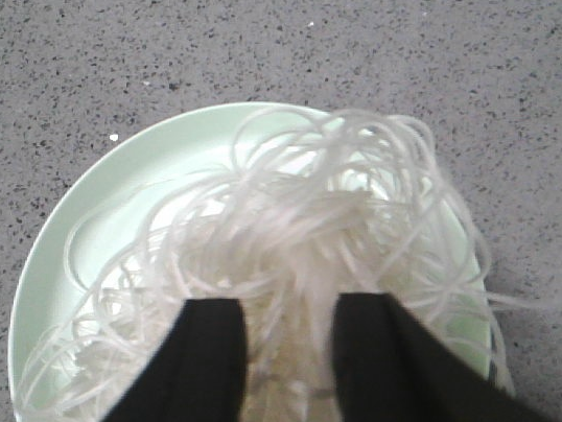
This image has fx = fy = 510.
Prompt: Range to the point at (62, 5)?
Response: The picture puts the point at (62, 5) at a depth of 28.3 cm.

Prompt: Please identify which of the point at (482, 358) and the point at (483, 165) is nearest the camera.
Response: Between the point at (483, 165) and the point at (482, 358), the nearer to the camera turns out to be the point at (482, 358).

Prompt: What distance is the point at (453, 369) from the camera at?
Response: The point at (453, 369) has a depth from the camera of 8.4 cm.

